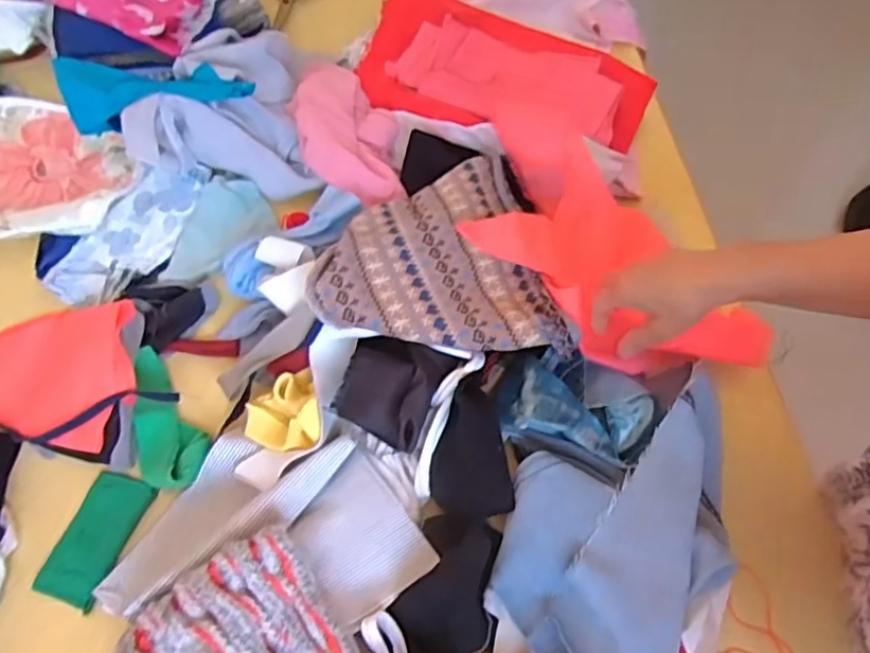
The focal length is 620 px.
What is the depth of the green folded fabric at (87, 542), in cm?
51.8
